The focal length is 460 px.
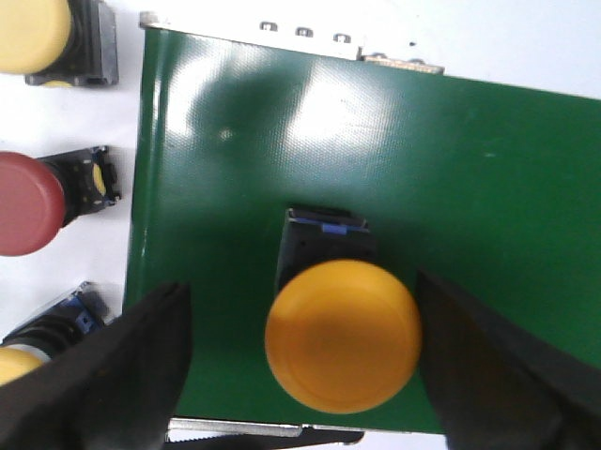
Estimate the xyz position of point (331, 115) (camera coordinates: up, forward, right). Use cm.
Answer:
(3.4, 17.4, 1.2)

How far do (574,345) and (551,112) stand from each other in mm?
101

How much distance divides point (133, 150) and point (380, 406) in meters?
0.170

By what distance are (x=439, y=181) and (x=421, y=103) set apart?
0.031 m

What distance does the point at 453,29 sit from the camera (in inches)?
9.43

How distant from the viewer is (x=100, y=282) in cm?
25.0

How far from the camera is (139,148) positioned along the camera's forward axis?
6.85 inches

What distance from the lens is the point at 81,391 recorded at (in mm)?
68

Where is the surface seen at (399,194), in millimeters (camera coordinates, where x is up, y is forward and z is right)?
(4, 182, 39)

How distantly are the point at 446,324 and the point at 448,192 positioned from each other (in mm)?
88

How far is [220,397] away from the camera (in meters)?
0.191

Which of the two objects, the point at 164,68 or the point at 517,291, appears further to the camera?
the point at 517,291

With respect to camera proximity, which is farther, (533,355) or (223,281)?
(223,281)

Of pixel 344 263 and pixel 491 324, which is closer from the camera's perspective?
pixel 491 324

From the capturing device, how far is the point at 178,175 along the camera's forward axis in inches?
6.83

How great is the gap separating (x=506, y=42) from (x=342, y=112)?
12.5cm

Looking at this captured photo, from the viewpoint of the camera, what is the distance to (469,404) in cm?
9.3

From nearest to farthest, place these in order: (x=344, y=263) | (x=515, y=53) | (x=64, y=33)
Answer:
1. (x=344, y=263)
2. (x=64, y=33)
3. (x=515, y=53)

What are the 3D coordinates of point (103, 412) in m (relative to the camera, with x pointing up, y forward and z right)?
(-0.034, 0.075, -0.032)

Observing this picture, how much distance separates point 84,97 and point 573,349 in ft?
0.836

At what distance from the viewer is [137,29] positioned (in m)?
0.227

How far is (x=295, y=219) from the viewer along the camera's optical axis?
0.144m

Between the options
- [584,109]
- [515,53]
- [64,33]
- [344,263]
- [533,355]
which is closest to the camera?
[533,355]
